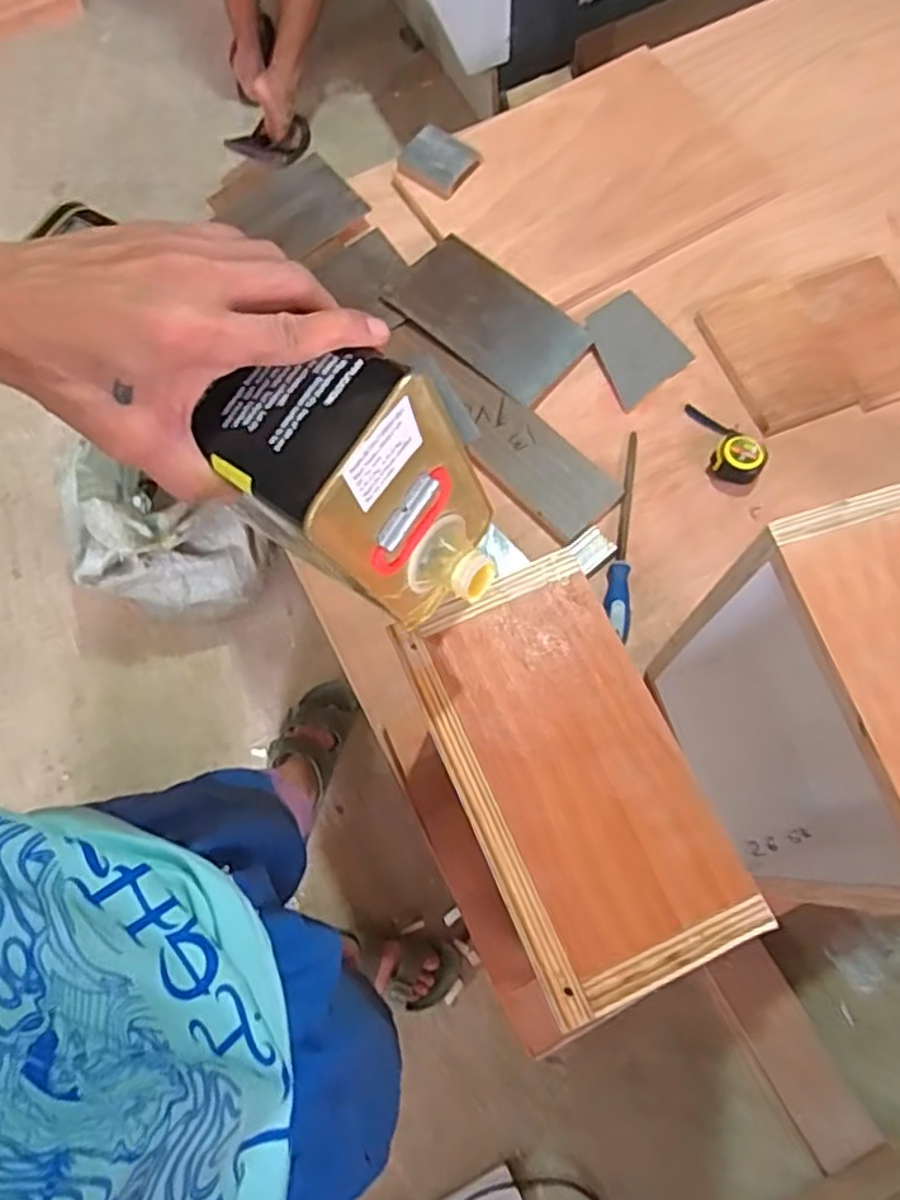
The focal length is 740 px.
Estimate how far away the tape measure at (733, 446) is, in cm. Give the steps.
Endpoints: (684, 411), (768, 456)
True size ~ 12.6 cm
Size in pixels = sqrt((768 - 684)**2 + (456 - 411)**2) = 95 px
Depth = focal length * true size / size in pixels = 740 * 12.6 / 95 = 98.1 cm
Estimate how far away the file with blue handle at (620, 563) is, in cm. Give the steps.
Endpoints: (631, 433), (623, 645)
True size ~ 27.3 cm
Size in pixels = sqrt((631 - 623)**2 + (645 - 433)**2) = 212 px
Depth = focal length * true size / size in pixels = 740 * 27.3 / 212 = 95.3 cm
